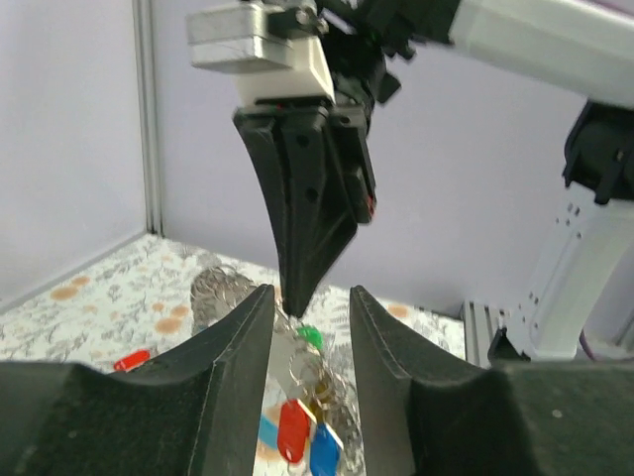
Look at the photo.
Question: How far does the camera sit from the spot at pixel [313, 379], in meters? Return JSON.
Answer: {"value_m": 0.242}

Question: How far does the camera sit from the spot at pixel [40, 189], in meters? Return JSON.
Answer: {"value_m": 0.639}

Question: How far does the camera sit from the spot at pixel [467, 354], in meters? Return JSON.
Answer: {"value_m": 0.649}

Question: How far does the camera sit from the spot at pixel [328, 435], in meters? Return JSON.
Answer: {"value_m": 0.237}

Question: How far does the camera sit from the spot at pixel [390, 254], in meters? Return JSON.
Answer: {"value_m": 0.808}

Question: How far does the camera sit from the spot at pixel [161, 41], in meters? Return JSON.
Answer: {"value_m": 0.766}

